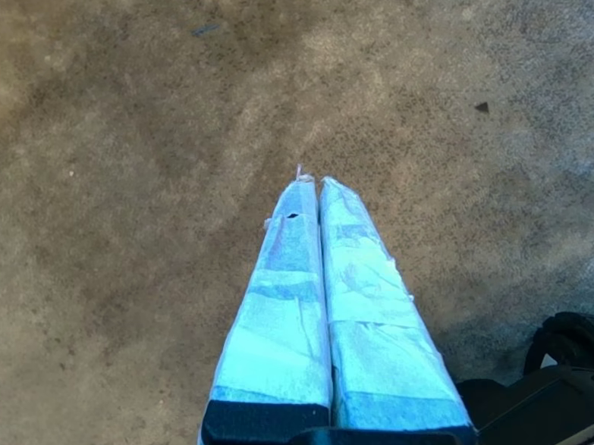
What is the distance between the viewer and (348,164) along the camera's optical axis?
51.6cm

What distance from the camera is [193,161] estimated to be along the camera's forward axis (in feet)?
1.66

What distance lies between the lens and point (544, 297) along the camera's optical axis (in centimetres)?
55.6

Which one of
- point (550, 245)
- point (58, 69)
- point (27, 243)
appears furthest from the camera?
point (550, 245)

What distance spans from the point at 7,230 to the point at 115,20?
0.25 metres

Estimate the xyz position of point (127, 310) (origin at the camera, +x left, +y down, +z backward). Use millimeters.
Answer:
(188, 97, -532)

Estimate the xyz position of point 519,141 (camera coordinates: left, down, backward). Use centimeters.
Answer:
(-23.0, -8.5, -52.2)

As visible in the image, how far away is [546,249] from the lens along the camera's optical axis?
0.55 metres

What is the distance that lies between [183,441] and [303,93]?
1.369ft

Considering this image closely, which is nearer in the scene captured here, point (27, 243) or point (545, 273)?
point (27, 243)

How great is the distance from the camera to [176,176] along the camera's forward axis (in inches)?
19.99

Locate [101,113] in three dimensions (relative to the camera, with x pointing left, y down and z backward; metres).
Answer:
(0.202, -0.112, -0.491)

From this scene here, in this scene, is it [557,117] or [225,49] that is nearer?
[225,49]

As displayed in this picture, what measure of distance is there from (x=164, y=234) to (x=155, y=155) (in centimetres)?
8.5

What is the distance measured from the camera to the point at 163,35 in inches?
18.93

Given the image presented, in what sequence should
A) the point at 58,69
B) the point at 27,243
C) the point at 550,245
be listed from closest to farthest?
the point at 58,69 < the point at 27,243 < the point at 550,245

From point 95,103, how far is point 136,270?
0.18 metres

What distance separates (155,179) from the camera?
0.51 metres

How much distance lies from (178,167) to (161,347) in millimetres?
204

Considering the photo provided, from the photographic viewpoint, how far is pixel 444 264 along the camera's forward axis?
54.3cm

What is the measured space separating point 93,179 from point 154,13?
180 mm

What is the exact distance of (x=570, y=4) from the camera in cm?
49.9

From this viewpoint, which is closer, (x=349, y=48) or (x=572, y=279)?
(x=349, y=48)
